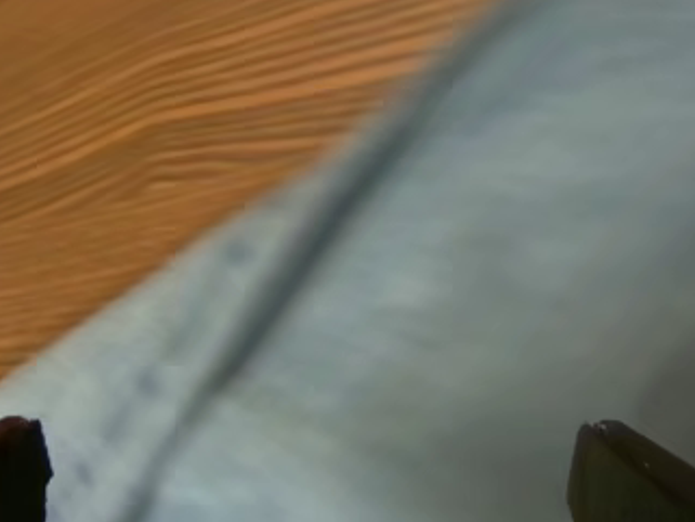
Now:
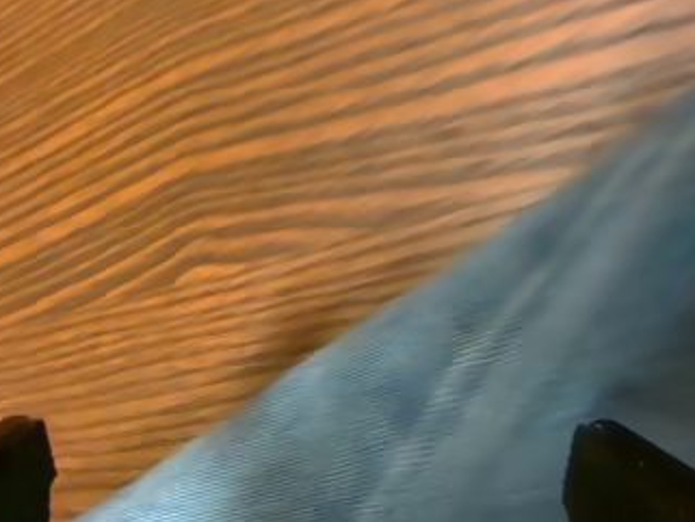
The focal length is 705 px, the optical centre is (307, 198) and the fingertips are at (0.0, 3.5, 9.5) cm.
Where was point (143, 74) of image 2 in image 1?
[136, 57]
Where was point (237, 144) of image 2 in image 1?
[186, 106]
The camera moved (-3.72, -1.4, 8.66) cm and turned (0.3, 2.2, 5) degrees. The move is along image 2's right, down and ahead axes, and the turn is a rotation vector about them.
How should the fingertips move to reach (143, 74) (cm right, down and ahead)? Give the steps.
In image 1: (136, 57)
Lens distortion: small
With the camera's turn undone = (136, 57) rotated by (-0.3, -2.2, -5) degrees = (96, 76)
Shift in x = 96 - 143 = -47 px
Pixels from centre = 96 - 307 = -211 px
Depth = (focal length * move right - pixels from centre * move ahead) / shift = (705 * (-3.72) - (-211) * 8.66) / (-47) = (-2622.6 - (-1827.26)) / (-47) = -795.34 / (-47) = 16.9 cm
Right of the camera = (x - centre x) * depth / focal length = (143 - 307) * 16.9 / 705 = -3.9 cm
Down from the camera = (y - centre y) * depth / focal length = (74 - 198) * 16.9 / 705 = -3.0 cm
Offset = (right, down, depth) - fingertips = (-3.9, -3.0, 16.9) - (0.0, 3.5, 9.5) = (-3.9, -6.5, 7.4) cm
Is that point where the fingertips would close? no
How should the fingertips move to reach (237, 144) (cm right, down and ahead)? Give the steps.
In image 1: (186, 106)
Lens distortion: small
With the camera's turn undone = (186, 106) rotated by (-0.3, -2.2, -5) degrees = (151, 121)
Shift in x = 151 - 237 = -86 px
Pixels from centre = 151 - 307 = -156 px
Depth = (focal length * move right - pixels from centre * move ahead) / shift = (705 * (-3.72) - (-156) * 8.66) / (-86) = (-2622.6 - (-1350.96)) / (-86) = -1271.64 / (-86) = 14.8 cm
Right of the camera = (x - centre x) * depth / focal length = (237 - 307) * 14.8 / 705 = -1.5 cm
Down from the camera = (y - centre y) * depth / focal length = (144 - 198) * 14.8 / 705 = -1.1 cm
Offset = (right, down, depth) - fingertips = (-1.5, -1.1, 14.8) - (0.0, 3.5, 9.5) = (-1.5, -4.6, 5.3) cm
Is that point where the fingertips would close? no
